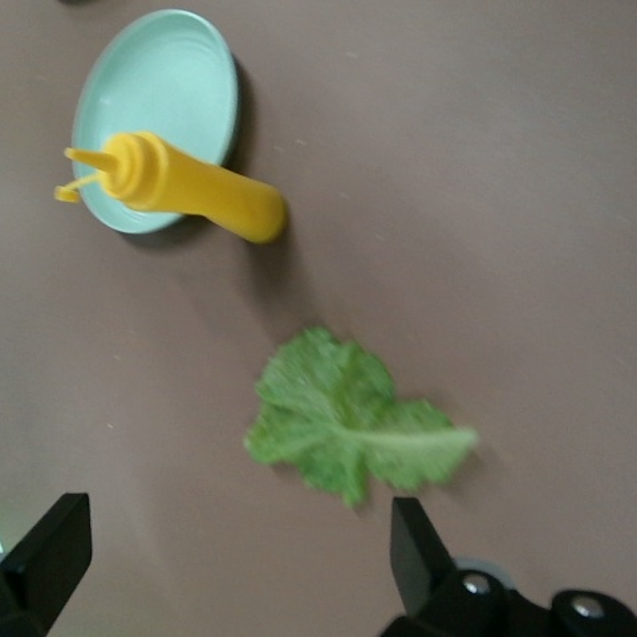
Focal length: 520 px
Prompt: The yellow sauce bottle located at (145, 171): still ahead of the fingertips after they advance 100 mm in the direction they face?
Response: yes

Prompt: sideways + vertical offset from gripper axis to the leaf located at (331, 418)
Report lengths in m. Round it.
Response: right by 0.05 m / down by 0.03 m

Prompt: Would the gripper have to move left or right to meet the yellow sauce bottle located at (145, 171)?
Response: left

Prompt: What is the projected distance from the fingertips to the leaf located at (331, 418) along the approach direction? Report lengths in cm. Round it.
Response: 19 cm

